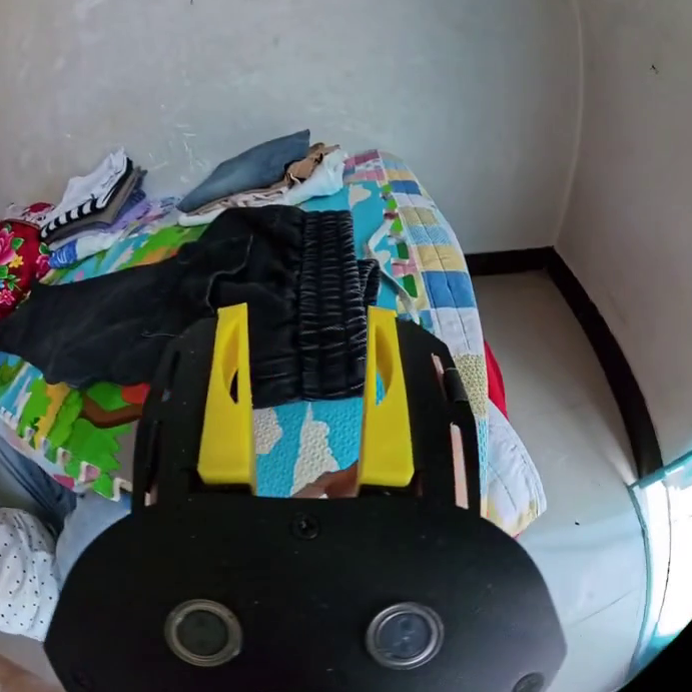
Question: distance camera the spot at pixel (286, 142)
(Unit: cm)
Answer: Somewhere near 90.3 cm.

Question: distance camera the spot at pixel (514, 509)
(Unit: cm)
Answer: Somewhere near 33.1 cm.

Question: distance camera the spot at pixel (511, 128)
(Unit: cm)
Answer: Somewhere near 107.8 cm.

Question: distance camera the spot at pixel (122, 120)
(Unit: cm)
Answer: Somewhere near 84.1 cm.

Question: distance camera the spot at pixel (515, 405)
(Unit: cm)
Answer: Somewhere near 135.7 cm.

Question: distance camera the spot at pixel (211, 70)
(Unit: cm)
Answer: Somewhere near 77.3 cm.

